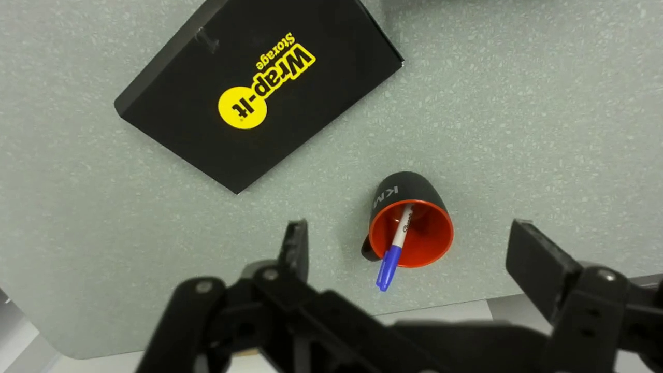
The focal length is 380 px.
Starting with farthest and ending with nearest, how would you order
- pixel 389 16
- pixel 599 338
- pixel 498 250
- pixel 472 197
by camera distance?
pixel 498 250, pixel 472 197, pixel 389 16, pixel 599 338

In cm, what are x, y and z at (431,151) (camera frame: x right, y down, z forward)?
(11.6, -4.4, 45.1)

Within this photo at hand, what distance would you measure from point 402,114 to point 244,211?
0.246m

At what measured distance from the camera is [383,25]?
38.9 centimetres

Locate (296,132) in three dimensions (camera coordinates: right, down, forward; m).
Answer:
(-0.042, -0.063, 0.432)

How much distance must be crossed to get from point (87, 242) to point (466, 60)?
1.897ft

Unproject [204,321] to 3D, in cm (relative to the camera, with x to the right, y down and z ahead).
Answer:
(-3.2, 3.3, 9.4)

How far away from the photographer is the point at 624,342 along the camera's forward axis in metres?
0.114

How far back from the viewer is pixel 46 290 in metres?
0.630

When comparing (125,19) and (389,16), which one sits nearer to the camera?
(389,16)

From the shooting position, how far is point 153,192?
0.517m

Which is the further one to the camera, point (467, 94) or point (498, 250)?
point (498, 250)

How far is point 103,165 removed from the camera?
0.503 meters

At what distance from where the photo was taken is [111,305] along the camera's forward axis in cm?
63.4

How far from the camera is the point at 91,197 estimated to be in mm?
530

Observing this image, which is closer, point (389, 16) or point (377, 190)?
point (389, 16)

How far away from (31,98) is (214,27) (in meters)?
0.288

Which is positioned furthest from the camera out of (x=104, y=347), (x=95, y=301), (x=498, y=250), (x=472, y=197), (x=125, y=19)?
(x=104, y=347)

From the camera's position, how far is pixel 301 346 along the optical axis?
0.096 m

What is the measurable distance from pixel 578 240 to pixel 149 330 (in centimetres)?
67.9

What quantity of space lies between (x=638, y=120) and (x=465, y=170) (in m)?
0.185

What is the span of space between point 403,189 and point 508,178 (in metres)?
0.145

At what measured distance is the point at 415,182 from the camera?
42.8cm
